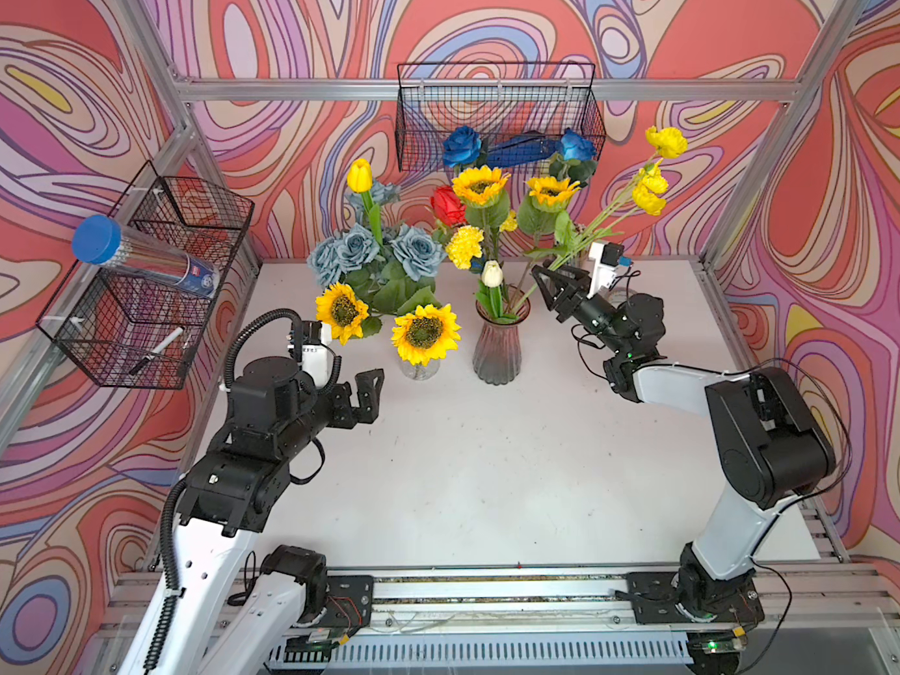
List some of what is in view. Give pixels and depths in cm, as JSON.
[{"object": "blue object in basket", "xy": [517, 150], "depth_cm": 92.0}, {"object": "blue capped pencil tube", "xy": [106, 242], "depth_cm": 62.4}]
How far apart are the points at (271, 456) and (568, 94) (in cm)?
79.3
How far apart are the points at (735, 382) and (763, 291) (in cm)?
62.8
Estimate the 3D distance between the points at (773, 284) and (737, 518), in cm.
63.8
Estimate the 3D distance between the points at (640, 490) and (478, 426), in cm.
31.5
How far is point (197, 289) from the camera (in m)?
0.779
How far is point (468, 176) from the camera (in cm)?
73.7
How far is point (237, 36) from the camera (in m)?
0.855
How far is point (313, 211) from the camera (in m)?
1.145
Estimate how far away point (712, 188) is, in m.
1.110
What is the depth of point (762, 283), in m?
1.064
